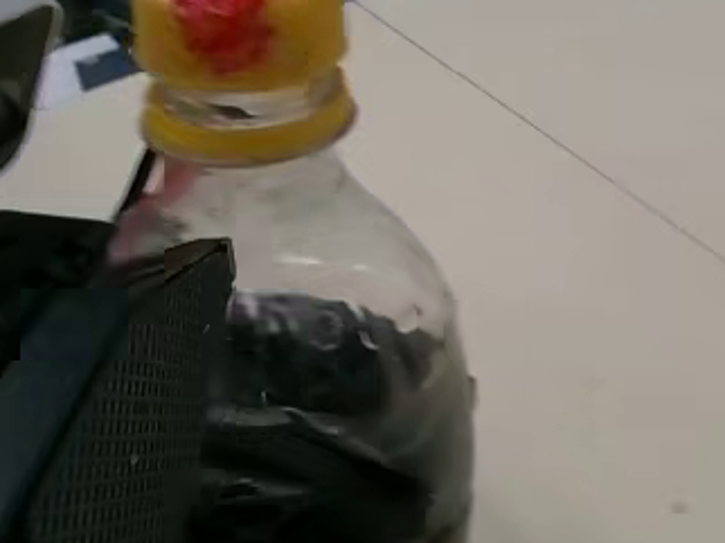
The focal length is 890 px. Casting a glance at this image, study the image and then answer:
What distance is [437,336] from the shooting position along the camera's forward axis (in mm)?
143

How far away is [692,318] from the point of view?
0.349 meters

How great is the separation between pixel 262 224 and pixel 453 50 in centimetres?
48.6

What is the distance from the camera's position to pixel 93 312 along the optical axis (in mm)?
79

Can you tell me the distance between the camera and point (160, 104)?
13.1 cm

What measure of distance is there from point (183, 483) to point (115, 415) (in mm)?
19

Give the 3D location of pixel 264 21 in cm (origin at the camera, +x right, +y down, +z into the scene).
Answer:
(-1.2, -3.1, 11.1)

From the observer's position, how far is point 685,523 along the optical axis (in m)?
0.282

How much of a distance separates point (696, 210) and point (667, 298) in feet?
0.205

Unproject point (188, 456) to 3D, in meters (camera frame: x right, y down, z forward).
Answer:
(-0.017, 0.018, 0.092)

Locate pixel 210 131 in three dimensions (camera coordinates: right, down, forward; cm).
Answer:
(-2.1, -1.9, 12.4)

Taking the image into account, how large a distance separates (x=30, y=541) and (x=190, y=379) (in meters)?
0.032

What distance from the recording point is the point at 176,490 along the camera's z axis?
0.290 feet

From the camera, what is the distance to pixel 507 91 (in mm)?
528

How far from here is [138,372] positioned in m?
0.079

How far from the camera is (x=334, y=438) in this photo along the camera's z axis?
0.133 meters
